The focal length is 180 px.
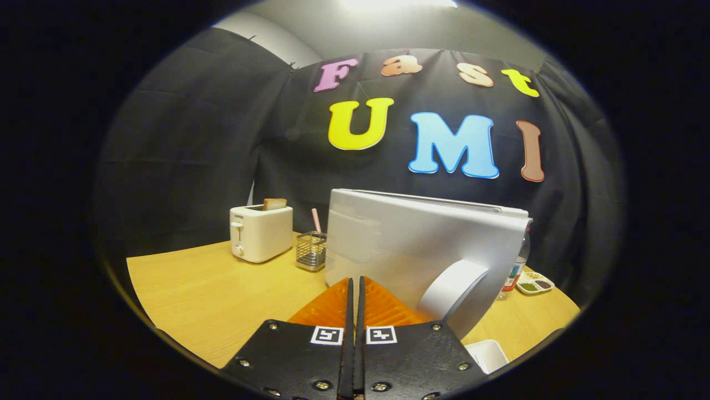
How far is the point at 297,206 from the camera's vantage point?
832 mm

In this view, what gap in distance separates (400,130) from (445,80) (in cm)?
43.0

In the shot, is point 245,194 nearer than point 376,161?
No

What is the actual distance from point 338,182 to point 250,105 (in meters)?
0.789

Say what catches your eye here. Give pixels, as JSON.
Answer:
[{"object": "white dish", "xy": [488, 354]}, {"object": "white microwave", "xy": [410, 239]}, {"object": "table", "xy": [211, 294]}]

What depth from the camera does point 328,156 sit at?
765mm

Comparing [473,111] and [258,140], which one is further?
[258,140]

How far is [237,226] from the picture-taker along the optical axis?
405 mm

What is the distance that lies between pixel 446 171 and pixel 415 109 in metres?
0.336

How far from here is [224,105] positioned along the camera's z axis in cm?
61.1

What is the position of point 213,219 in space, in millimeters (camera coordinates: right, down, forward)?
(-754, 70, 712)

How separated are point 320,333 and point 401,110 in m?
0.820

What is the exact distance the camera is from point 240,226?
1.347 feet

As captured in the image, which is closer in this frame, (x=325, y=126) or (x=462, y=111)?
(x=462, y=111)

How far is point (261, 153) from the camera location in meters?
0.898

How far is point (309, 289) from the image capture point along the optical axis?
13.84 inches

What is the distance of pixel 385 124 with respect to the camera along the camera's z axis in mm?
674

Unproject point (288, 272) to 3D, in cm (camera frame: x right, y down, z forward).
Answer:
(-18.6, 19.5, 42.3)
